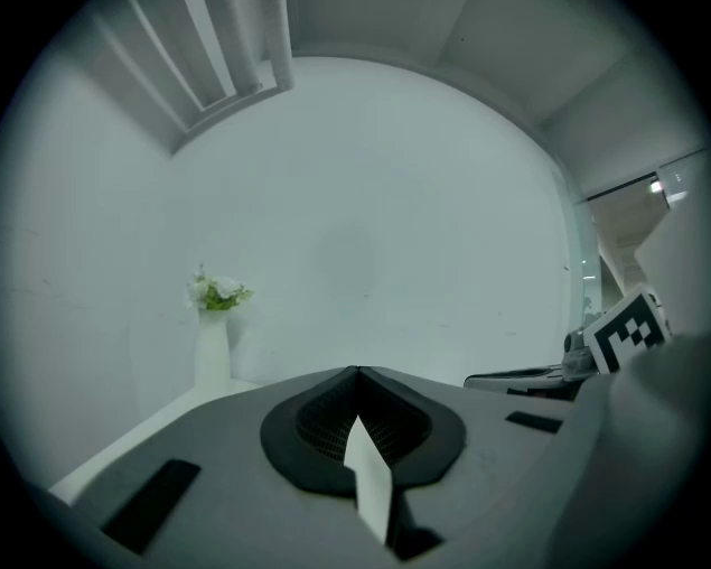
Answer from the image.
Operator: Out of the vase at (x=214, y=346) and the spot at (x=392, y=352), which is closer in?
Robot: The vase at (x=214, y=346) is nearer the lens.
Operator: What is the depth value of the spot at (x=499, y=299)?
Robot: 55.8 cm from the camera.
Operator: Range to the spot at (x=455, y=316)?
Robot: That's 53.0 cm.
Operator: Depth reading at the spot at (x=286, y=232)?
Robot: 48.6 cm.
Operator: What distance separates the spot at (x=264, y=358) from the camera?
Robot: Around 45.0 cm.
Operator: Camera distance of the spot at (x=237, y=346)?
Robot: The depth is 44.3 cm.
